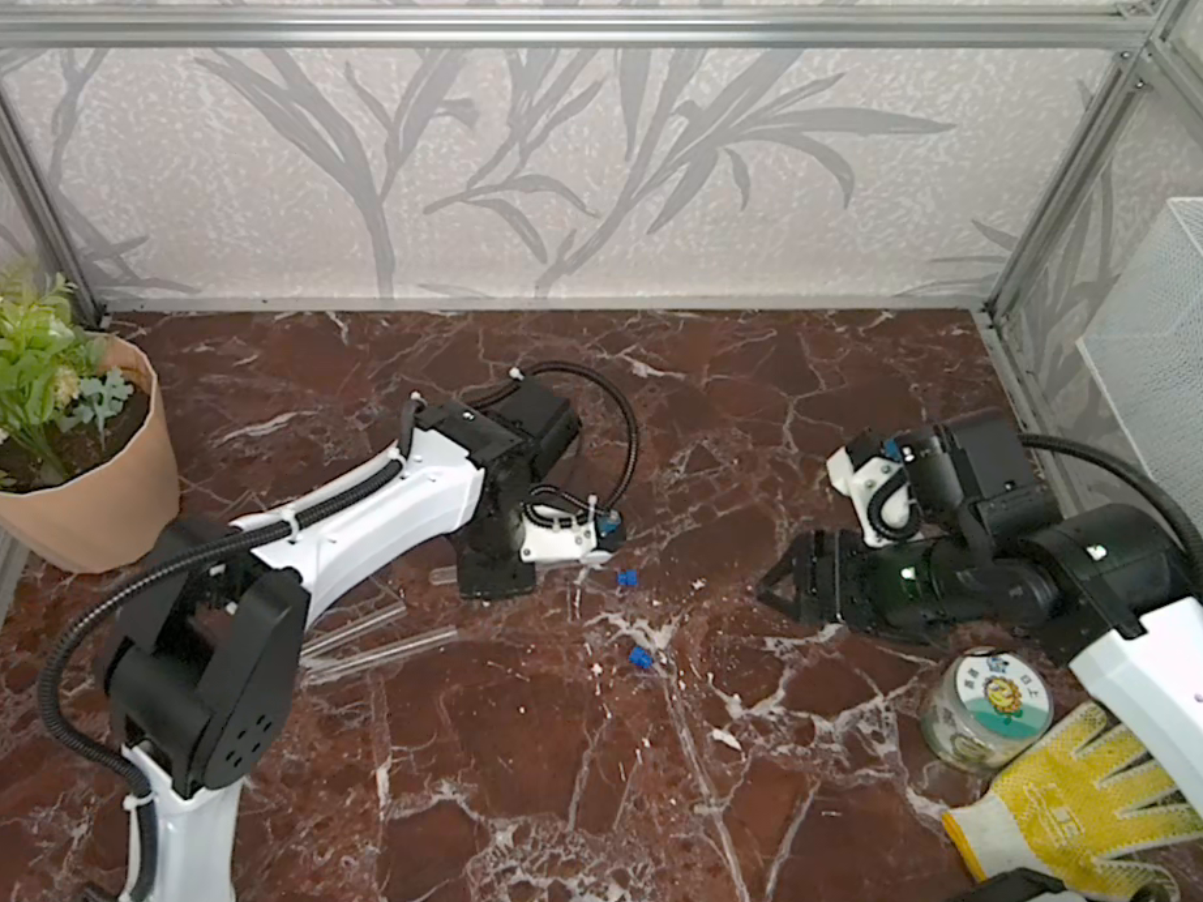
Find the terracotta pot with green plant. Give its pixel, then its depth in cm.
(60, 439), 95.4 cm
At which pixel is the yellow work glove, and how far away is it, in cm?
(1052, 811), 83.3 cm
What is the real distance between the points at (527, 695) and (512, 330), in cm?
47.1
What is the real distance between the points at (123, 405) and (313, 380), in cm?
26.2
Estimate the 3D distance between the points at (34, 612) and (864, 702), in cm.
81.6
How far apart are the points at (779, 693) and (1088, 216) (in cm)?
66.9
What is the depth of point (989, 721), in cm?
80.8
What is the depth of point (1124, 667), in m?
0.473
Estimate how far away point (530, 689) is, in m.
0.911
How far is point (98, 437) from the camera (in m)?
0.950
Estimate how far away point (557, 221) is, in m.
1.178
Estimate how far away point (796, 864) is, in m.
0.808
